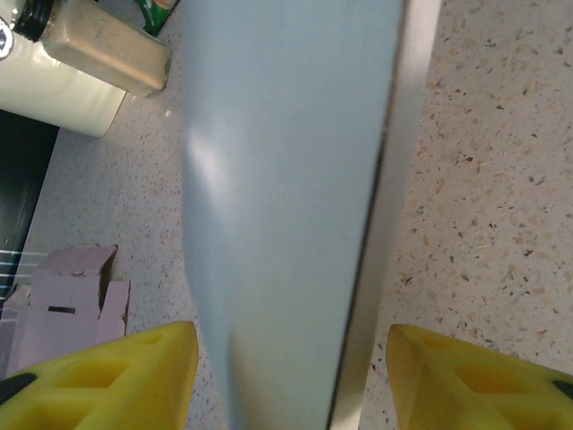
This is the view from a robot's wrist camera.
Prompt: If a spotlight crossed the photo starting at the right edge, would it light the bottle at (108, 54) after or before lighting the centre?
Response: after

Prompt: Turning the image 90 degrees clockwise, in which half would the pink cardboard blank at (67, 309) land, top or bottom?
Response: top

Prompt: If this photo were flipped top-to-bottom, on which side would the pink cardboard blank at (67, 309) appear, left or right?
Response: left

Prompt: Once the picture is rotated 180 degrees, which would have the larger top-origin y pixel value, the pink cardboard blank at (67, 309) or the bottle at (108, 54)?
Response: the bottle

